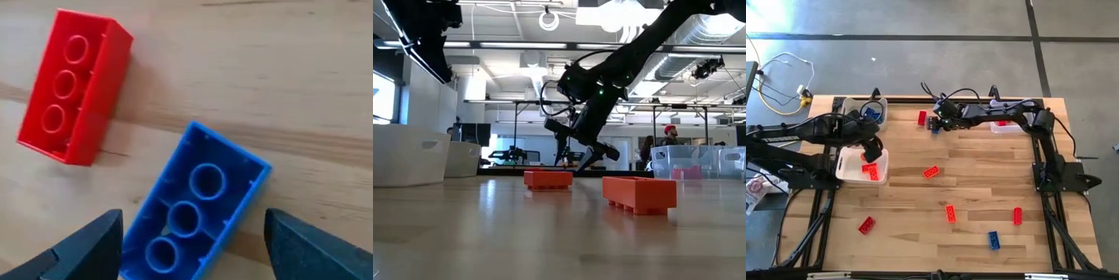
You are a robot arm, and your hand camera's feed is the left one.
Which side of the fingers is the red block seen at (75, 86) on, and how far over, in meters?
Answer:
Left 0.050 m.
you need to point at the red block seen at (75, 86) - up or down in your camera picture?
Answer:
Up.
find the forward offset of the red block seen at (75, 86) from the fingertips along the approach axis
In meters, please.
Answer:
0.042 m.
